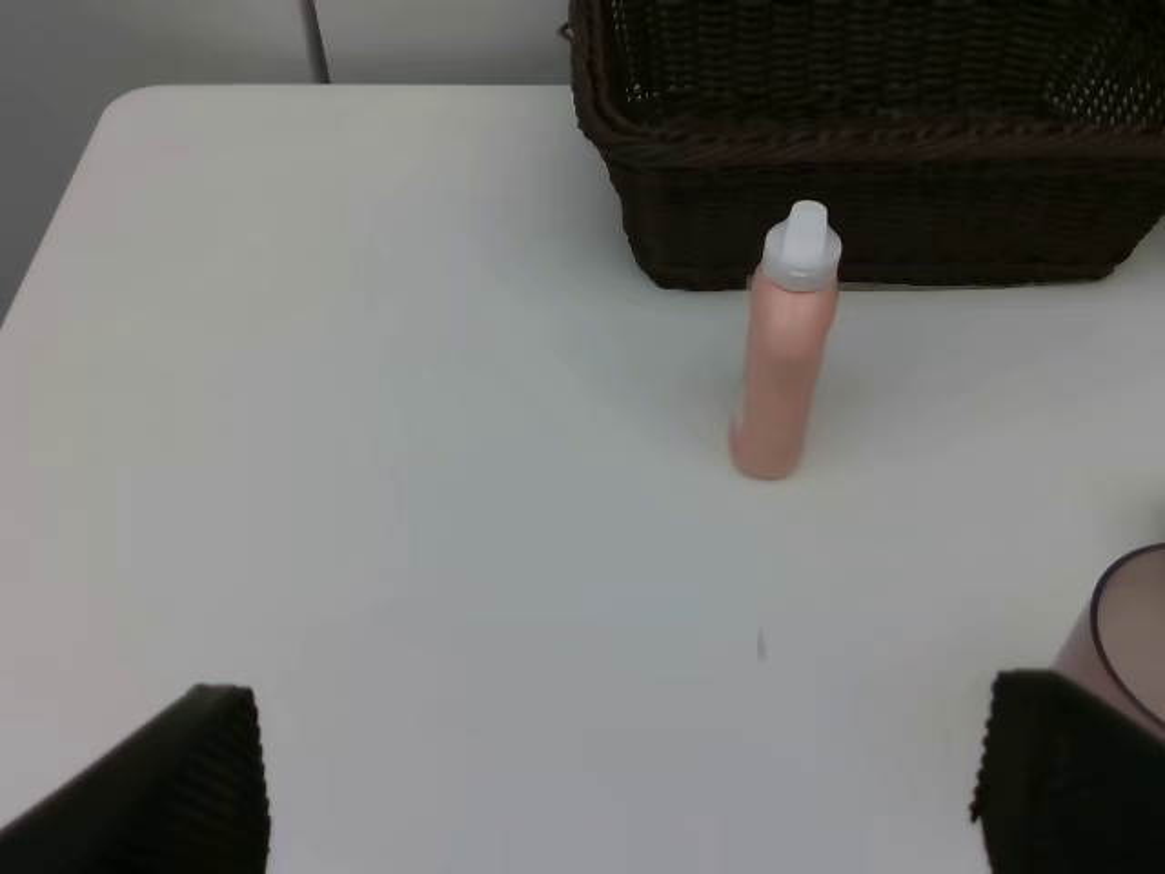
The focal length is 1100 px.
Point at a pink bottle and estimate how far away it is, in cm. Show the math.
Position in the image: (794, 281)
Edges: (749, 335), (825, 345)
Size in the image = √((825 − 749)² + (345 − 335)²) = 77 px
Physical size ≈ 2.8 cm
Depth = focal length × physical size ÷ size in the image = 1100 × 2.8 ÷ 77 = 40.0 cm
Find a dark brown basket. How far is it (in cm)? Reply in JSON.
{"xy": [976, 141], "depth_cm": 45.7}
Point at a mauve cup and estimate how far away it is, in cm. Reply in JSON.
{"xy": [1118, 681], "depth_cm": 28.4}
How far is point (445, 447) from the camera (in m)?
0.479
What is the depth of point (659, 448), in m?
0.479
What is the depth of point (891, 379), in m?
0.506
